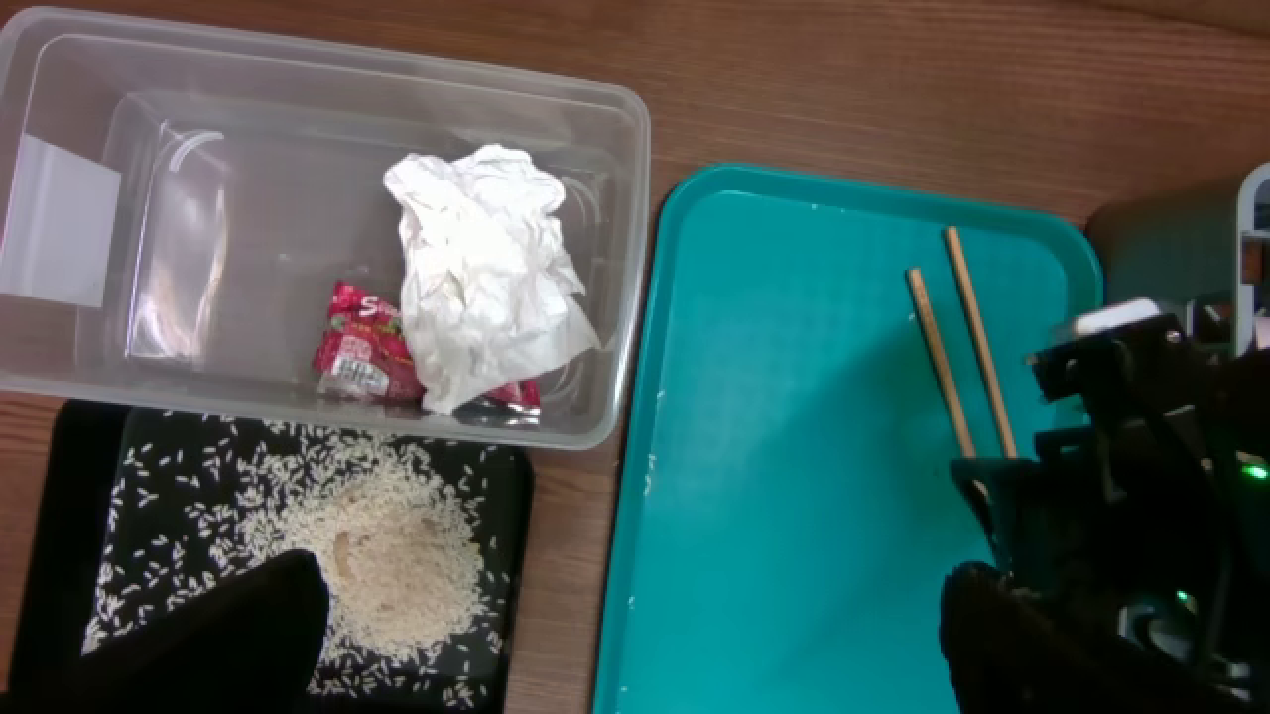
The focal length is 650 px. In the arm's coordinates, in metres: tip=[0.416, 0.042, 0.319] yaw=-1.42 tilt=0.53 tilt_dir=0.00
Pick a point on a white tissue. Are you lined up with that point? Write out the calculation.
White tissue: at (497, 328)
Where the gripper would land: (590, 445)
Gap right in the image ≈ -0.056 m
Gap up in the image ≈ 0.070 m
Image right, in the arm's axes = (cos(yaw), sin(yaw)) = (cos(-1.42), sin(-1.42)) = (0.150, -0.989)
Image up, in the arm's axes = (-sin(yaw), cos(yaw)) = (0.989, 0.150)
Move = gap right × image right + gap up × image up = -0.056 × (0.150, -0.989) + 0.070 × (0.989, 0.150) = (0.061, 0.066) m
New position = tip + move = (0.416, 0.042) + (0.061, 0.066) = (0.477, 0.108) m
Length of the move = √(0.061² + 0.066²) = 0.090 m
Lined up (within 0.02 m)? 0.090 ≥ 0.02, so no
